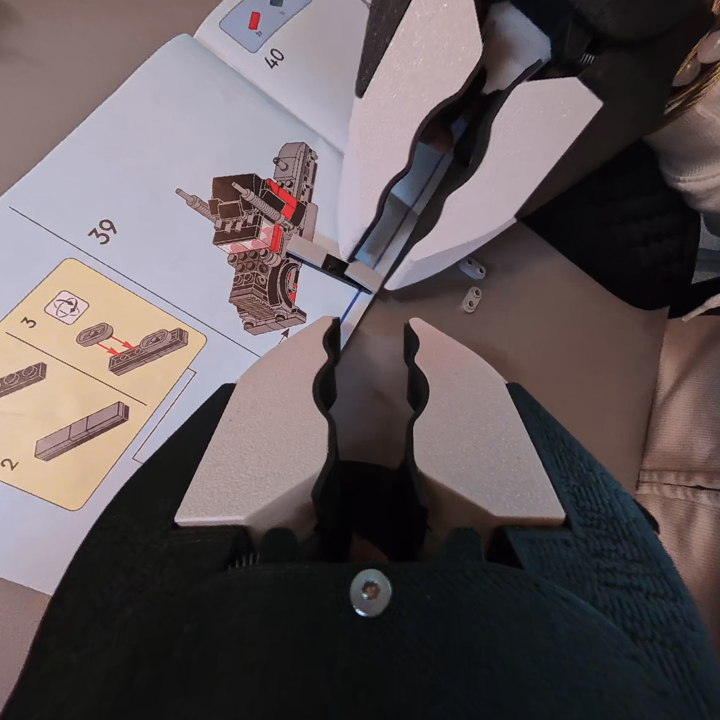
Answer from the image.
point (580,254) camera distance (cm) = 20.9
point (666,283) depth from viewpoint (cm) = 21.6
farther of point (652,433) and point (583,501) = point (652,433)
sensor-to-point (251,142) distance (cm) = 15.5
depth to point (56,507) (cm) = 11.6
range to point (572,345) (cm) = 20.4
